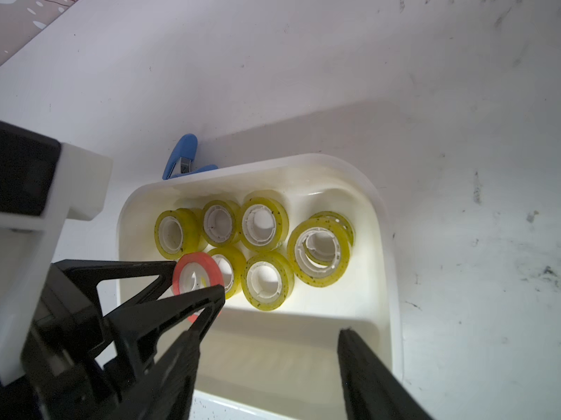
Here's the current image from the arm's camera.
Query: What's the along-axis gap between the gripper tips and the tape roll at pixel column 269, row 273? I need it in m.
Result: 0.121 m
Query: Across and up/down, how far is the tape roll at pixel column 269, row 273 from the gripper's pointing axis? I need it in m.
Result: right 0.002 m and down 0.072 m
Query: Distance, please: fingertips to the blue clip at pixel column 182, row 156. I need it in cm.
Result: 22.2 cm
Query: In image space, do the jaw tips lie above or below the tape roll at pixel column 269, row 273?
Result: below
